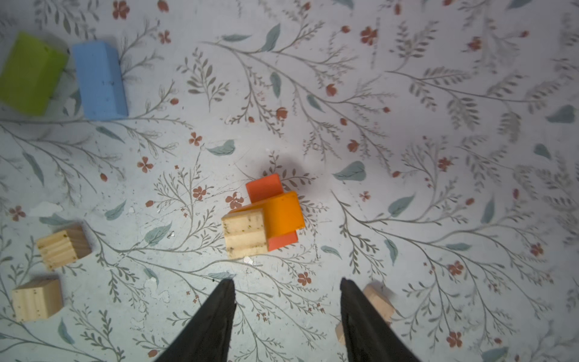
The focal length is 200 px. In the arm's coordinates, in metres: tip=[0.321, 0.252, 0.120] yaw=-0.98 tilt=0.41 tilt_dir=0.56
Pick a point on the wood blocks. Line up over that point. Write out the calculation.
Wood blocks: pixel (246, 233)
Going straight down, the gripper lands at: (284, 238)
Gap right in the picture ≈ -0.028 m
Gap up in the picture ≈ 0.009 m
Picture right, in the arm's axes = (cos(yaw), sin(yaw)) = (cos(-0.98), sin(-0.98)) = (0.557, -0.830)
Picture up, in the arm's axes = (-sin(yaw), cos(yaw)) = (0.830, 0.557)
Move = gap right * picture right + gap up * picture up = -0.028 * (0.557, -0.830) + 0.009 * (0.830, 0.557) = (-0.008, 0.028) m
Goal = tip + move = (0.321, 0.252) + (-0.008, 0.028) = (0.313, 0.280) m
Distance to move = sqrt((-0.008)^2 + 0.028^2) = 0.029 m
Lined up before the move (within 0.02 m)? 0.029 >= 0.02, so no
